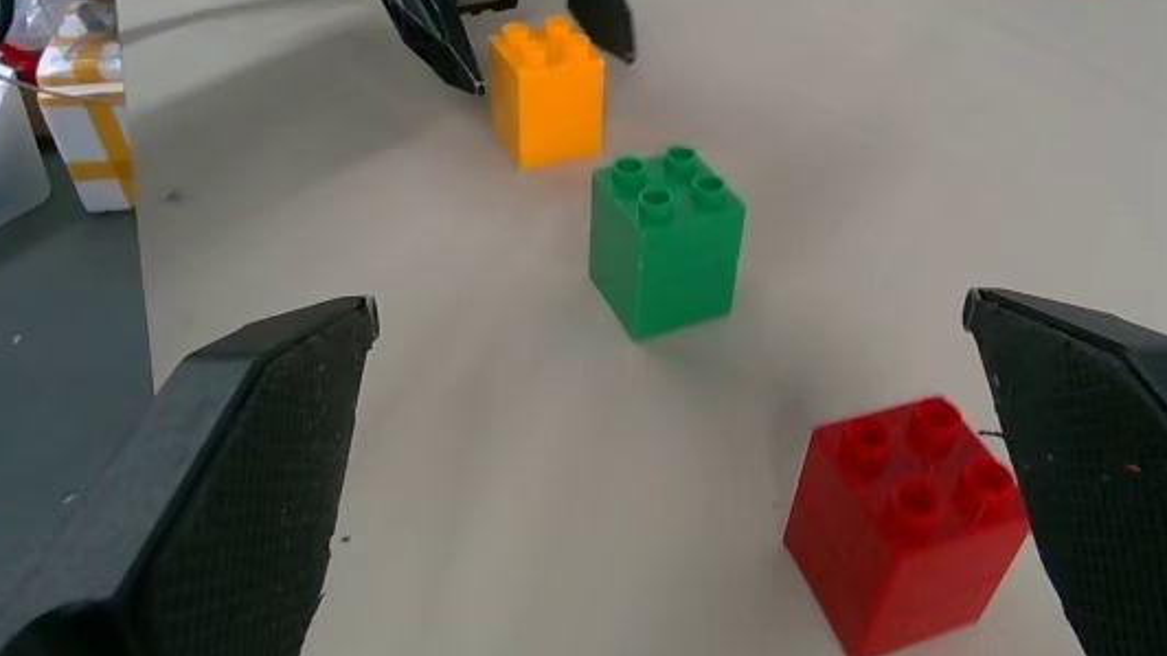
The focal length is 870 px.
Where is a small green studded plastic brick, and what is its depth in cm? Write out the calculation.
Position in the image: (665, 220)
Opposite edges: (667, 150), (667, 330)
Size in the image = 330 - 150 = 180 px
Real size ≈ 4.9 cm
Distance from the camera = focal length × real size / size in the image = 870 × 4.9 / 180 = 23.7 cm
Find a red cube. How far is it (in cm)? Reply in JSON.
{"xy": [904, 529], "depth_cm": 15.0}
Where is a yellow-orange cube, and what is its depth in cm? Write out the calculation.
Position in the image: (549, 73)
Opposite edges: (548, 20), (548, 163)
Size in the image = 163 - 20 = 143 px
Real size ≈ 4.9 cm
Distance from the camera = focal length × real size / size in the image = 870 × 4.9 / 143 = 29.8 cm
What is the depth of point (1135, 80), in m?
0.397
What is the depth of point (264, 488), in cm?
7.2
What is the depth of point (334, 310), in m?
0.096
